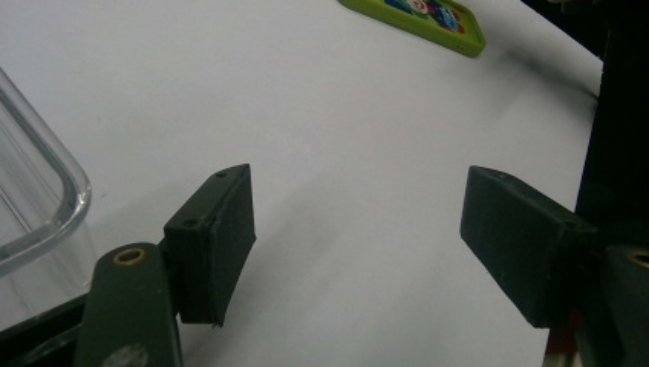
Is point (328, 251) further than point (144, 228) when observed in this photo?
Yes

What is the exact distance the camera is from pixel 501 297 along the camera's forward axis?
0.559ft

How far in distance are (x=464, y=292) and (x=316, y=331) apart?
0.081m

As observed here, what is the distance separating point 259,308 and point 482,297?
113 mm

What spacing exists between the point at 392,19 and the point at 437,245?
0.680 ft

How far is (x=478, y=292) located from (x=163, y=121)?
17.5 centimetres

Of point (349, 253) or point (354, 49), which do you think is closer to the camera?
point (349, 253)

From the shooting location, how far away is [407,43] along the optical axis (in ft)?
0.924

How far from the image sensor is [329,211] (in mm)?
160

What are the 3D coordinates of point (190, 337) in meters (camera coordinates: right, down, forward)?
(-0.044, 0.052, 0.110)

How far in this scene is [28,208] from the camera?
111 mm

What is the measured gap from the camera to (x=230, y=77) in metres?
0.186

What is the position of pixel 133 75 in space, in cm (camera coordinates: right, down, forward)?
(-9.3, -5.3, 16.2)

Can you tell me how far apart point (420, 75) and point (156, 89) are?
0.192m

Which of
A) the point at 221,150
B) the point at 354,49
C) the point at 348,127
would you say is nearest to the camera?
the point at 221,150

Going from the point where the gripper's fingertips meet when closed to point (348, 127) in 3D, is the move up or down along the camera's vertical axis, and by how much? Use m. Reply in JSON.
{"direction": "up", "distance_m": 0.040}

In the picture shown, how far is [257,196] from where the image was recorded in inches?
5.90

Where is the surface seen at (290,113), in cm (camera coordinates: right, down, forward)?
(-1.8, -3.9, 18.7)

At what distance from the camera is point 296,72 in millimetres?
209

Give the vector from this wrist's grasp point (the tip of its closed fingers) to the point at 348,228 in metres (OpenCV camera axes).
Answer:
(0.001, 0.015, 0.046)

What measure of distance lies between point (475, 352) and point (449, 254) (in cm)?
4.6

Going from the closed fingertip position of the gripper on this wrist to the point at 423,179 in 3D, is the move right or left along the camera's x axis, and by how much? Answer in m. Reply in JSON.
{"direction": "right", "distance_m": 0.049}

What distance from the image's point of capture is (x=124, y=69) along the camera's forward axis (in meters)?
0.162

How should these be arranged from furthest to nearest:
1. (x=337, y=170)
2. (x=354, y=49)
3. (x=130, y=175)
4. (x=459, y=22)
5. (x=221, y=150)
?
1. (x=459, y=22)
2. (x=354, y=49)
3. (x=337, y=170)
4. (x=221, y=150)
5. (x=130, y=175)

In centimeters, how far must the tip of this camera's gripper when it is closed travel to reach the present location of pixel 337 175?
6.3

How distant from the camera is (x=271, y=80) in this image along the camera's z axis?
19.7cm

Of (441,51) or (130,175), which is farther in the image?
(441,51)
